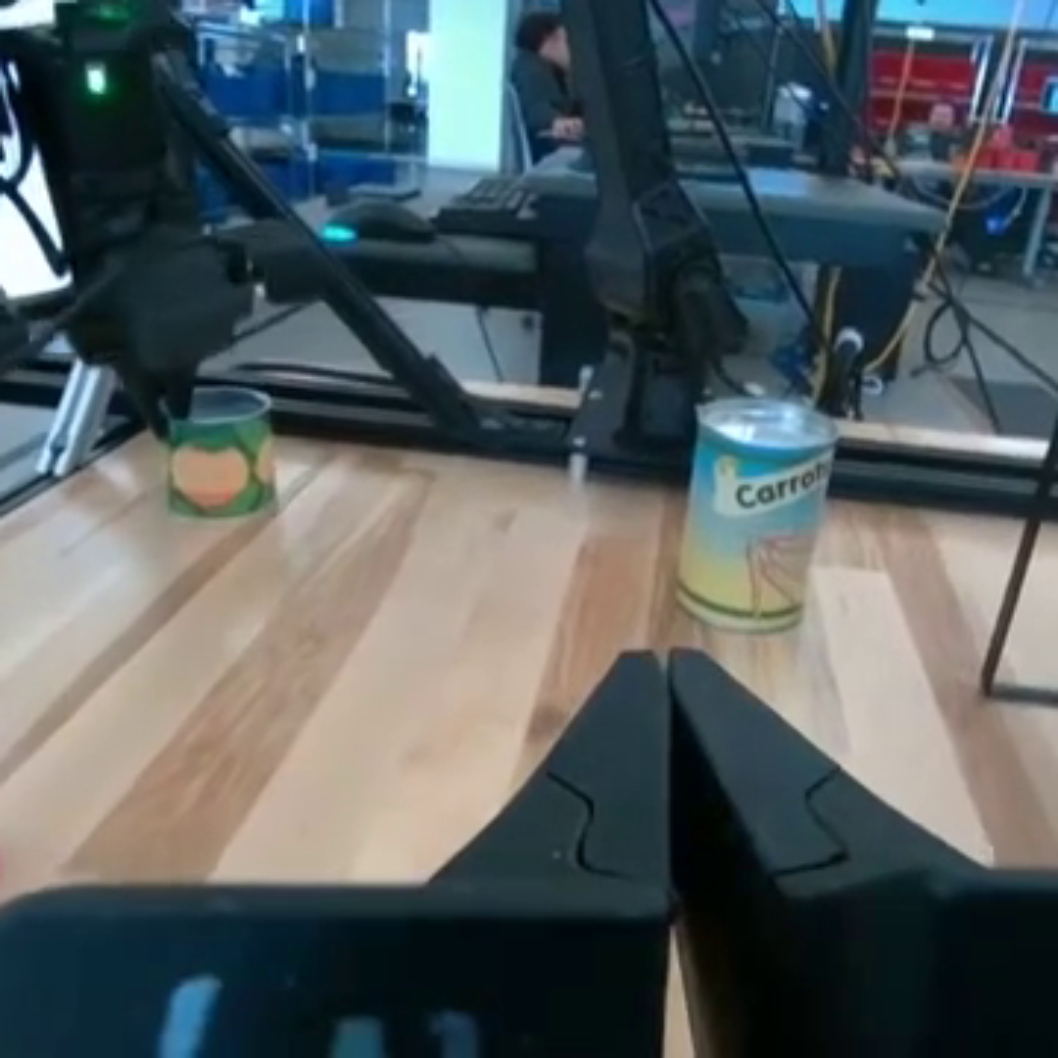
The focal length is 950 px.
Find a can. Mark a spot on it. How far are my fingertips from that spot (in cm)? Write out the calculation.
Where the fingertips would meet: at (648, 694), depth ~ 10.9 cm
Can: at (765, 439), depth ~ 43.5 cm
Forward = object depth - fingertip depth = 43.5 - 10.9 = 32.6 cm
Right of the fingertips ~ 8.5 cm
Down from the fingertips ~ -6.2 cm
Total distance = sqrt(forward**2 + right**2 + down**2) = sqrt(32.6**2 + 8.5**2 + (-6.2)**2) = 34.3 cm
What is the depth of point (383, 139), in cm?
421.5
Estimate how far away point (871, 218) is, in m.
1.050
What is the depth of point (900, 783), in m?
0.373
